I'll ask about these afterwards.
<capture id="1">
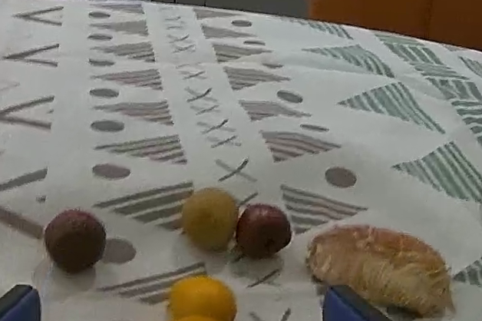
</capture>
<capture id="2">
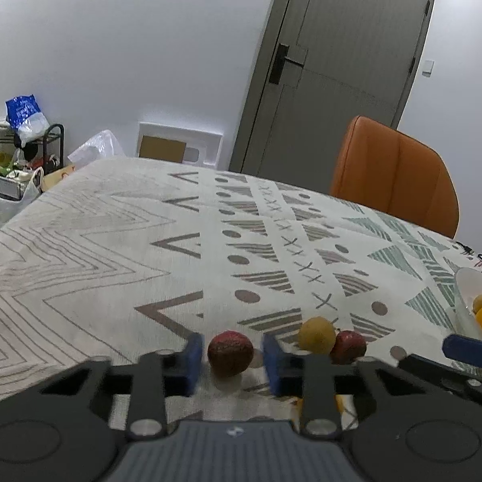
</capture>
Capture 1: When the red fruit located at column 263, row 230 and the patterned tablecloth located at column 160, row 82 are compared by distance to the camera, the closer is the red fruit.
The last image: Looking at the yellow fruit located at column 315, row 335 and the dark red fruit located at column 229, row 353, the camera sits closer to the dark red fruit.
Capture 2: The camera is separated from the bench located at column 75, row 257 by 20.7 cm.
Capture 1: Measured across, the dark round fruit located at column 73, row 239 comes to 2.6 cm.
